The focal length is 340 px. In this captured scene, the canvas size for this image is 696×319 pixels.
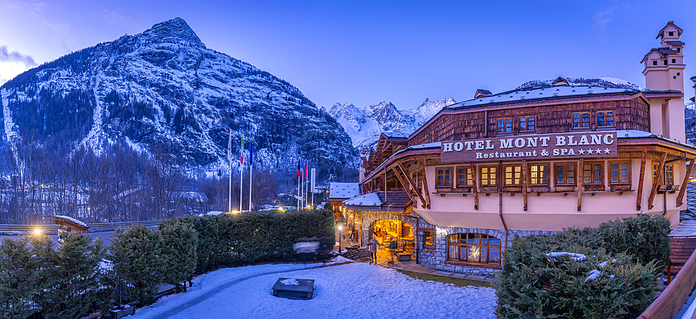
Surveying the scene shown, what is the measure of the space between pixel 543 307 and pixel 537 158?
11167 mm

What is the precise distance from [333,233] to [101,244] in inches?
584

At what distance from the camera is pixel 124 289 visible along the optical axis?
12.1 m

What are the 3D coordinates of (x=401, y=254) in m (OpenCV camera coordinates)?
(3.50, 6.19, 22.16)

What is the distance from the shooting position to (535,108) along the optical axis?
683 inches

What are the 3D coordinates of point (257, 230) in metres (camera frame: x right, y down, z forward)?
(-5.56, 4.38, 21.06)

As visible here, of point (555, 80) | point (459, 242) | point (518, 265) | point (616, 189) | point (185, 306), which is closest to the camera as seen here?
point (518, 265)

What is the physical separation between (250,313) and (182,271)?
4106 millimetres

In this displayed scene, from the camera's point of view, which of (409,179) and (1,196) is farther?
(1,196)

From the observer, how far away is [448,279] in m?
17.3

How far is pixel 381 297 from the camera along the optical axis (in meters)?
14.4

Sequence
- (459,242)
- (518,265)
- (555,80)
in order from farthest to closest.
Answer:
(555,80), (459,242), (518,265)

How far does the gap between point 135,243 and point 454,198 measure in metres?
14.6

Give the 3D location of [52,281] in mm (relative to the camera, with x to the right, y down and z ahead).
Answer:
(-8300, 3422, 9586)

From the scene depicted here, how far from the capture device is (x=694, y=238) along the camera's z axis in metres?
12.9

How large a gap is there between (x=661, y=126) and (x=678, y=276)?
19.1 m

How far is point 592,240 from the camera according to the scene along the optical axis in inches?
307

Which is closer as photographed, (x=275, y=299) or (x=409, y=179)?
(x=275, y=299)

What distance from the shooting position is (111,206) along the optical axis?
1978 inches

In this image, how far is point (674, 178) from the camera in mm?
18141

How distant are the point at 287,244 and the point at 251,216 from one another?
9.82 feet

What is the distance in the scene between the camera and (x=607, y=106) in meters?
16.6

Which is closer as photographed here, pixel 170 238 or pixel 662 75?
pixel 170 238
